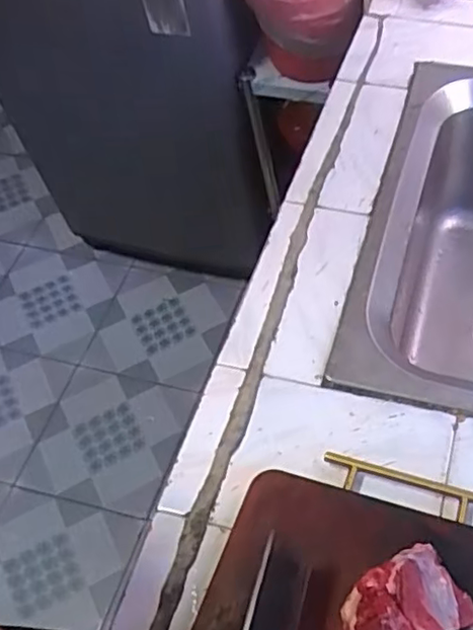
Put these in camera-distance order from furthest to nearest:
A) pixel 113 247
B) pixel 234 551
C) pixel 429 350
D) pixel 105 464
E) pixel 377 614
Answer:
pixel 113 247 > pixel 105 464 > pixel 429 350 > pixel 234 551 > pixel 377 614

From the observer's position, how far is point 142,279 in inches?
63.36

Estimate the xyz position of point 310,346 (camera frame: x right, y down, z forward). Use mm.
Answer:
(74, 33, 622)

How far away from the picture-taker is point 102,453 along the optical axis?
1.379 metres

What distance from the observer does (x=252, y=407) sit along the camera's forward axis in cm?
59.8

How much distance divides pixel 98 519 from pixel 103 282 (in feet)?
1.894

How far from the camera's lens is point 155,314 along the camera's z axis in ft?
5.070

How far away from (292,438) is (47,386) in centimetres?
102.3

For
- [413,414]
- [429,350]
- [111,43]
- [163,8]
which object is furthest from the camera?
[111,43]

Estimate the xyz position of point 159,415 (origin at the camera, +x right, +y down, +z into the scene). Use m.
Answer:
(-0.155, 0.219, 1.393)

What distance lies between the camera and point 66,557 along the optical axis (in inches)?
49.93

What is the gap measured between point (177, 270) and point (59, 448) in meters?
0.482

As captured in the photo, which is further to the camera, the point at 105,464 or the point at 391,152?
the point at 105,464

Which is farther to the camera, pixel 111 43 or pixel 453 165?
pixel 111 43

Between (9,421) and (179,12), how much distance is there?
895 mm

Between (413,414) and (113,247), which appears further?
(113,247)

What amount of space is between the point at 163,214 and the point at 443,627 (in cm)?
122.0

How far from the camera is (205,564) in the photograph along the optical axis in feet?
1.724

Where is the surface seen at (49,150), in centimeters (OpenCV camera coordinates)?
(-39.8, -35.4, 153.4)

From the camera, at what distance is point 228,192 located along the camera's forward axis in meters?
1.381

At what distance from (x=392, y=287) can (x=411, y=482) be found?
220mm

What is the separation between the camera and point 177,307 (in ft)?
5.086

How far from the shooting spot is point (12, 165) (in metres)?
1.855
